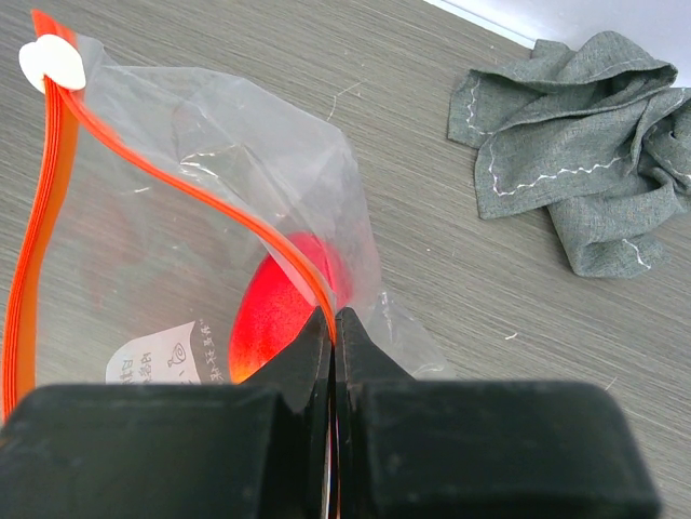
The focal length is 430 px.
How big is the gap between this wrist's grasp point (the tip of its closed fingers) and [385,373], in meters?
0.064

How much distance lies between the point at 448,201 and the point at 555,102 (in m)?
0.142

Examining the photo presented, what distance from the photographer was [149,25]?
1.324 ft

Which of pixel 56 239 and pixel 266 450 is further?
pixel 56 239

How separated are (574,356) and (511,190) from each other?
0.155 m

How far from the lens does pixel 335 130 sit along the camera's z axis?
0.394m

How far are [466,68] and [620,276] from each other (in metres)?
0.250

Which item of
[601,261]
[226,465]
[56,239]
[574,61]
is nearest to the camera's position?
[226,465]

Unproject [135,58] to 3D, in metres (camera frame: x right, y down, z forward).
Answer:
(-0.191, -0.192, 0.393)

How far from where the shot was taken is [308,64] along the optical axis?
1.355 feet

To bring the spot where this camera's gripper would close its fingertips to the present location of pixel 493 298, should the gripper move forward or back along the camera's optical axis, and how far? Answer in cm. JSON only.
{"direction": "forward", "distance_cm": 21.9}

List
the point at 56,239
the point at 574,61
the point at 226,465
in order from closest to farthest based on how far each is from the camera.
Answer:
the point at 226,465 < the point at 56,239 < the point at 574,61

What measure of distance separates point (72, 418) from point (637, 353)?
1.466 feet

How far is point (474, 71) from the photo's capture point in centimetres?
41.7

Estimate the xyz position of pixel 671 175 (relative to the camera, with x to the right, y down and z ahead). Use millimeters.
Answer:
(308, -82, 390)

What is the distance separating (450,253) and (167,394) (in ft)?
1.181

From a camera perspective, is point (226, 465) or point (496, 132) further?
point (496, 132)

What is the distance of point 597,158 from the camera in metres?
0.383

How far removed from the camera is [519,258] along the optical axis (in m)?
0.382

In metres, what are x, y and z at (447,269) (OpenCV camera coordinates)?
(0.094, 0.005, 0.371)

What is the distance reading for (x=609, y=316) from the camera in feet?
1.238

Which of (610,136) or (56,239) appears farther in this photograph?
(610,136)

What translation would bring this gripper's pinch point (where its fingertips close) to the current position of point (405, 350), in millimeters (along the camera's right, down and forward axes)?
(55, 52, 195)

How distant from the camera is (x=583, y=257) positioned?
364 mm

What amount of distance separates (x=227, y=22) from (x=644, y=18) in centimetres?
41.2

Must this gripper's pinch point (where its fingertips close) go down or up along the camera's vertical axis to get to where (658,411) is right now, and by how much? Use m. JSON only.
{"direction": "down", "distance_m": 0.108}

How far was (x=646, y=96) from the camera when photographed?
1.170ft
